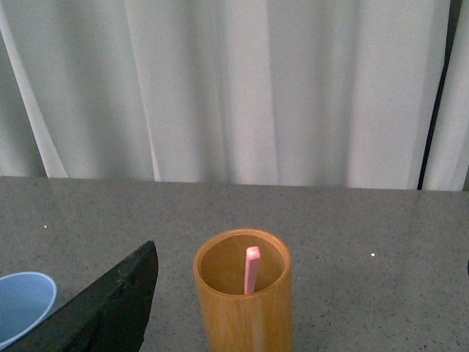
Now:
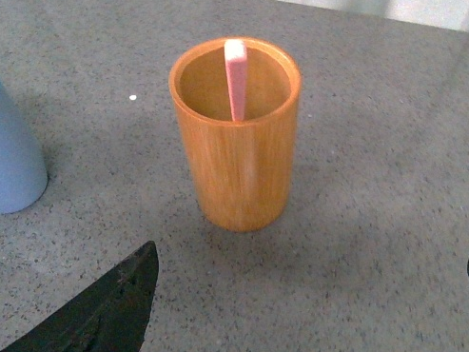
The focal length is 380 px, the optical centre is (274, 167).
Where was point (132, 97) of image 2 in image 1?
hidden
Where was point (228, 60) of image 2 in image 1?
[249, 258]
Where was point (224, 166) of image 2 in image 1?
[240, 332]
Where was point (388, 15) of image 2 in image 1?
[348, 185]
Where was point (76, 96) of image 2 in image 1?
hidden
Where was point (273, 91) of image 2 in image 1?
[269, 265]
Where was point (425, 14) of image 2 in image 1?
[377, 181]
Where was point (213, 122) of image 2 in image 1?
[230, 296]
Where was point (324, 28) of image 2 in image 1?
[300, 202]
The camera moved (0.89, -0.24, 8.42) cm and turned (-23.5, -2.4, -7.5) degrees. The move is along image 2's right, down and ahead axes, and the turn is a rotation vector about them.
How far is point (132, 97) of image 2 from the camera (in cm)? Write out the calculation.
In image 1: hidden, so can't triangulate
Depth by eye: about 39.0 cm
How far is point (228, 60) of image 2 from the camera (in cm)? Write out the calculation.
In image 1: (249, 258)
Lens distortion: small
Without the rotation = (249, 258) rotated by (23.5, 2.4, 7.5) degrees = (264, 97)
Disparity in y = 97 - 60 = 37 px
Pixels from centre = 97 - 167 = -70 px
Depth = (focal length * move down - pixels from centre * move ahead) / disparity = (380 * (-0.24) - (-70) * 8.42) / 37 = (-91.2 - (-589.4)) / 37 = 498.2 / 37 = 13.5 cm
